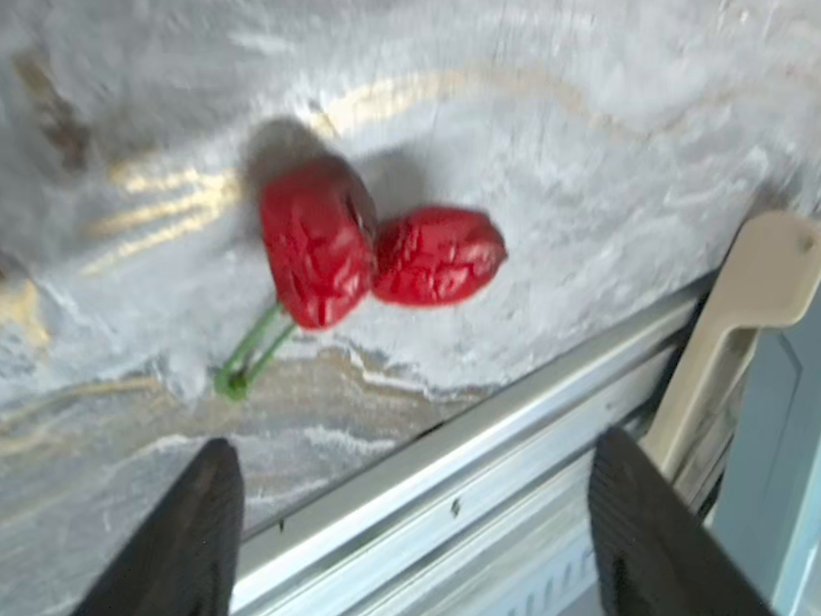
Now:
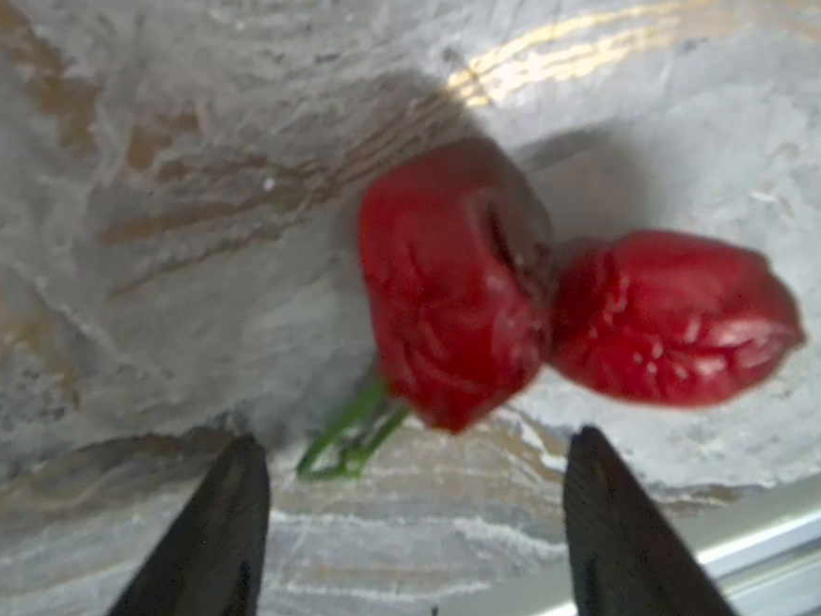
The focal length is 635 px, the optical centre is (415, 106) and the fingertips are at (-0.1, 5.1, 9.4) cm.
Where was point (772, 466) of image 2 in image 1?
[504, 368]
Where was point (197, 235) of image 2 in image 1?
[146, 226]
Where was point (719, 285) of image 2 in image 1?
[465, 227]
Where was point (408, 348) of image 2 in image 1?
[298, 280]
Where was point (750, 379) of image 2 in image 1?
[483, 281]
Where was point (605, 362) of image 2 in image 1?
[405, 281]
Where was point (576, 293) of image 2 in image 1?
[389, 244]
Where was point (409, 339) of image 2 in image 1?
[299, 274]
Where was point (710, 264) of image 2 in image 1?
[461, 218]
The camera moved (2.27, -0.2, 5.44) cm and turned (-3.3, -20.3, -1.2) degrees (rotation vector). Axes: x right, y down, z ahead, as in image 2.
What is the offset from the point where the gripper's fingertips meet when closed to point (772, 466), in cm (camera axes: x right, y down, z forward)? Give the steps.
Match in image 1: (504, 368)
Lens distortion: small
Without the rotation = (504, 368) rotated by (3.3, 20.3, 1.2) degrees = (745, 359)
Parallax in y = 359 - 466 = -107 px
Pixels from centre = 359 - 106 = 253 px
Depth = (focal length * move down - pixels from centre * move ahead) / parallax = (635 * (-0.2) - 253 * 5.44) / (-107) = (-127 - 1376.32) / (-107) = -1503.32 / (-107) = 14.0 cm
Right of the camera: about 7.9 cm
Down from the camera: about 7.4 cm
From the fingertips = (right, down, depth) - fingertips = (7.9, 7.4, 14.0) - (-0.1, 5.1, 9.4) = (8.0, 2.3, 4.6) cm
Between the fingers? no
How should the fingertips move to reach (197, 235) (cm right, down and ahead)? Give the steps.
Match in image 1: (146, 226)
Lens distortion: small
Without the rotation = (146, 226) rotated by (3.3, 20.3, 1.2) degrees = (385, 177)
Parallax in x = 385 - 197 = 188 px
Pixels from centre = 385 - 415 = -30 px
Depth = (focal length * move right - pixels from centre * move ahead) / parallax = (635 * 2.27 - (-30) * 5.44) / 188 = (1441.45 - (-163.2)) / 188 = 1604.65 / 188 = 8.5 cm
Right of the camera = (x - centre x) * depth / focal length = (197 - 415) * 8.5 / 635 = -2.9 cm
Down from the camera = (y - centre y) * depth / focal length = (235 - 106) * 8.5 / 635 = 1.7 cm
From the fingertips = (right, down, depth) - fingertips = (-2.9, 1.7, 8.5) - (-0.1, 5.1, 9.4) = (-2.8, -3.4, -0.9) cm
Between the fingers? no
